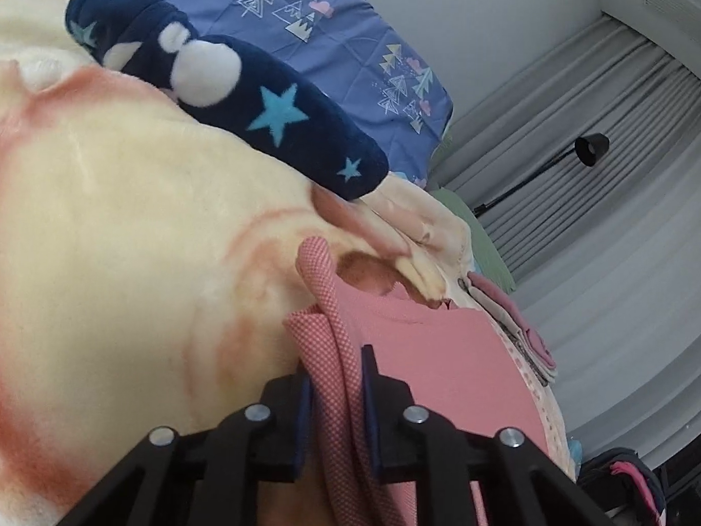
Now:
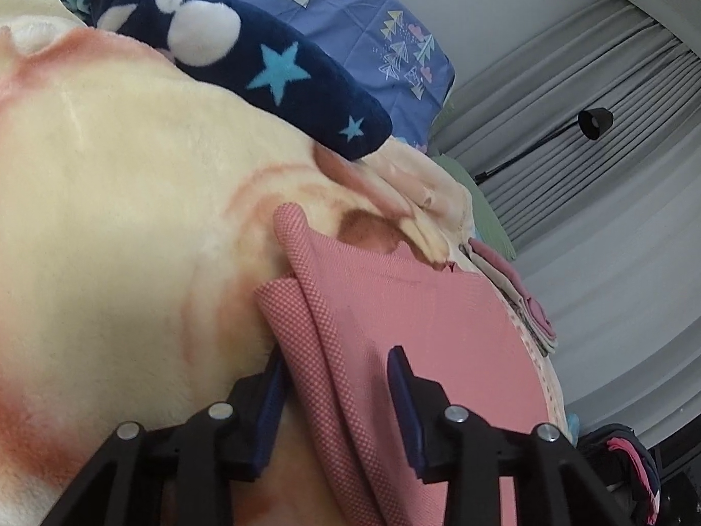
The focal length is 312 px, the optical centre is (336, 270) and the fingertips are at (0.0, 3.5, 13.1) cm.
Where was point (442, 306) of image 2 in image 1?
[439, 343]
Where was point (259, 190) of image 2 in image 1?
[257, 235]
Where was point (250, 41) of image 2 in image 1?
[250, 82]
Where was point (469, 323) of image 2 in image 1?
[464, 361]
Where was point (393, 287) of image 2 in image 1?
[391, 326]
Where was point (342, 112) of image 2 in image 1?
[339, 153]
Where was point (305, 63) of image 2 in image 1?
[304, 105]
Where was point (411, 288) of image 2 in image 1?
[408, 327]
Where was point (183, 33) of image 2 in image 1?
[186, 74]
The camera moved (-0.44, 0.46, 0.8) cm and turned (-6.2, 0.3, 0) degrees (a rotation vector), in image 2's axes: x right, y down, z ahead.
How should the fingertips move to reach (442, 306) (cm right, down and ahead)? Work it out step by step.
Match in image 1: (439, 343)
Lens distortion: small
Without the rotation = (439, 343) rotated by (6.2, -0.3, 0) degrees = (435, 308)
Parallax in x = 435 − 442 = -7 px, too small to triangulate
Depth ≈ 22.9 cm
Right of the camera ≈ 8.2 cm
Down from the camera ≈ 2.7 cm
From the fingertips = (right, down, depth) − fingertips = (8.2, 2.7, 22.9) − (0.0, 3.5, 13.1) = (8.2, -0.8, 9.8) cm
Would the fingertips close on that exact spot? no
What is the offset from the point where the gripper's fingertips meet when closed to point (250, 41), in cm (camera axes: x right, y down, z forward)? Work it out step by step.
Match in image 1: (250, 82)
Lens distortion: too large to triangulate
Depth ≈ 19.8 cm
Right of the camera ≈ -7.0 cm
Down from the camera ≈ -18.8 cm
From the fingertips = (right, down, depth) − fingertips = (-7.0, -18.8, 19.8) − (0.0, 3.5, 13.1) = (-7.0, -22.3, 6.7) cm
Would the fingertips close on that exact spot? no
